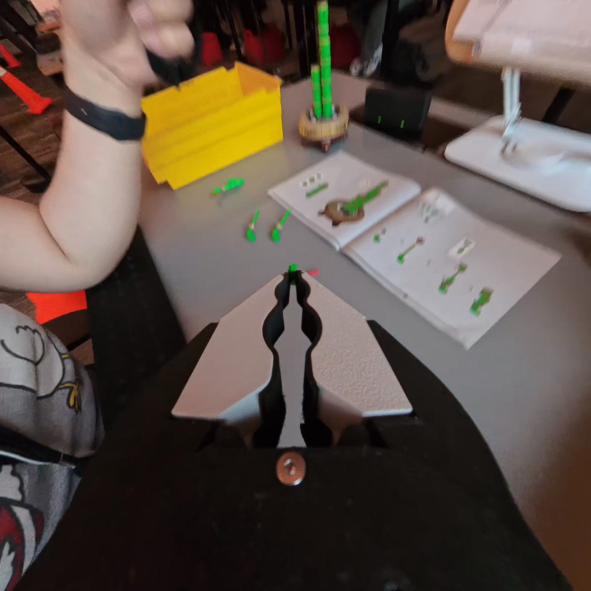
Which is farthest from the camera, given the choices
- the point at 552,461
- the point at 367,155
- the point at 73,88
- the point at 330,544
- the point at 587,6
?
the point at 367,155

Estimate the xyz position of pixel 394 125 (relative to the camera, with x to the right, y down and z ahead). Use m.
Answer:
(0.202, -0.347, 0.507)

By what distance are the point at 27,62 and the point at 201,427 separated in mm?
8568

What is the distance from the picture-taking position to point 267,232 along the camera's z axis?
0.40m

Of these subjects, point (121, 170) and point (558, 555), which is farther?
point (121, 170)

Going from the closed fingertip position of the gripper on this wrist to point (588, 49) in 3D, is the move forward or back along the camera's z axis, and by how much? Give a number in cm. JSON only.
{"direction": "forward", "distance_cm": 9.8}

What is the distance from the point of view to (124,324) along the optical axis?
310 mm

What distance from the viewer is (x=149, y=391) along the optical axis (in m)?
0.07

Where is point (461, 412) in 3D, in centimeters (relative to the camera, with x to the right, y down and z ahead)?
(4.3, 3.0, 6.4)

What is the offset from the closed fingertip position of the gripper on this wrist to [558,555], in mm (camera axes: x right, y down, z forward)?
(182, 192, 17)

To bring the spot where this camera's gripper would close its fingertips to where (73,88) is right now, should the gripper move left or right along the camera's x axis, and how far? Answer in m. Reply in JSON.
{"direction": "left", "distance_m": 0.195}

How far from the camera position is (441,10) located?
10.575 ft

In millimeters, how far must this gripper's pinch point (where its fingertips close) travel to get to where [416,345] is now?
183

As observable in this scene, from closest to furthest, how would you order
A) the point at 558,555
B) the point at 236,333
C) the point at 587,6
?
the point at 236,333 → the point at 558,555 → the point at 587,6

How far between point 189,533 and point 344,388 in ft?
0.15

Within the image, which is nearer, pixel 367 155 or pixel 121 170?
pixel 121 170

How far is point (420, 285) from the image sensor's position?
302 millimetres

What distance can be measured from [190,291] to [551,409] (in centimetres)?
41.0

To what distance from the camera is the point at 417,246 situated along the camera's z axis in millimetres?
332

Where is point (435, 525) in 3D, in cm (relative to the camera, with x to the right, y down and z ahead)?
(2.4, 4.0, 4.3)

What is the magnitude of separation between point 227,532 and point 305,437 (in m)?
0.21

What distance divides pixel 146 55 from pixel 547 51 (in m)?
0.41

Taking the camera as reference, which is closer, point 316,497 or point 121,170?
point 316,497

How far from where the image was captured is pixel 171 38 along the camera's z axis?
0.634 feet

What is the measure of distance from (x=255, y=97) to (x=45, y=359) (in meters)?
0.52

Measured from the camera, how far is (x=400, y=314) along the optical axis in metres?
0.29

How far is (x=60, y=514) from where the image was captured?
7.87 inches
